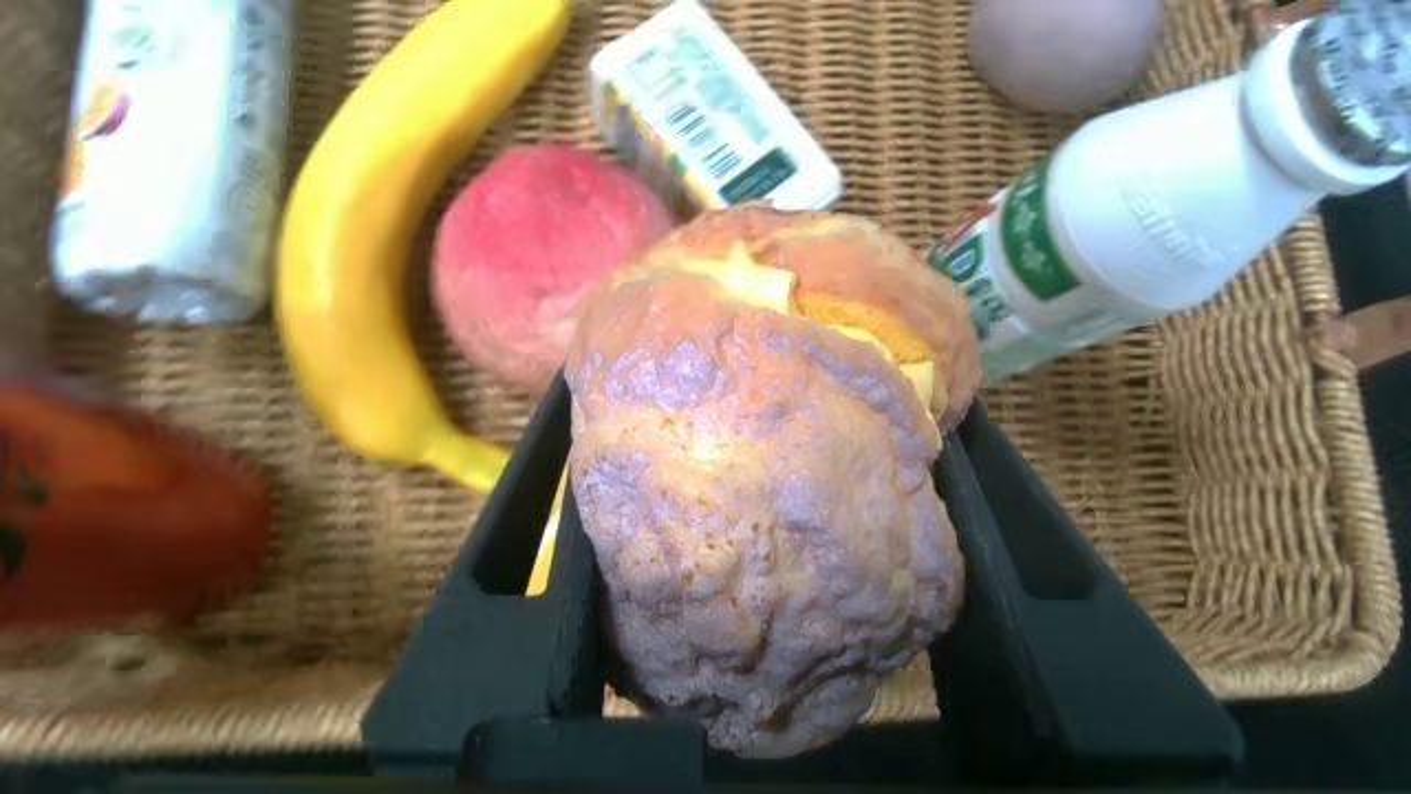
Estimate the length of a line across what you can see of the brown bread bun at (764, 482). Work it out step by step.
True size ≈ 4.2 cm
Edges: (569, 468), (939, 495)
Size in the image = √((939 - 569)² + (495 - 468)²) = 371 px
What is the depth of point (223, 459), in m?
0.196
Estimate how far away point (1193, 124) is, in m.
0.146
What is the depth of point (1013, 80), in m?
0.263
